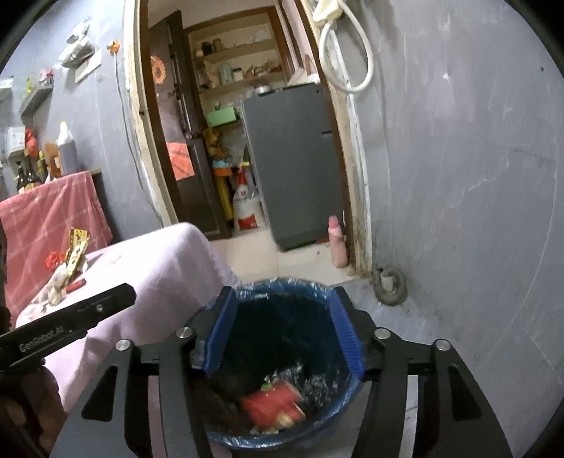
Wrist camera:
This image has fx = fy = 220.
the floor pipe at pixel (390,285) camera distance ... 733 mm
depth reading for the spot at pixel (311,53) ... 1067 mm
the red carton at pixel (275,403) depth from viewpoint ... 313 mm
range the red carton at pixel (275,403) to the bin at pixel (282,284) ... 237 mm
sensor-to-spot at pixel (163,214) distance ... 714 mm
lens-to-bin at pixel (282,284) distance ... 345 mm
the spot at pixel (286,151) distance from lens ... 998 mm
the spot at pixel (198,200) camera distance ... 1472 mm
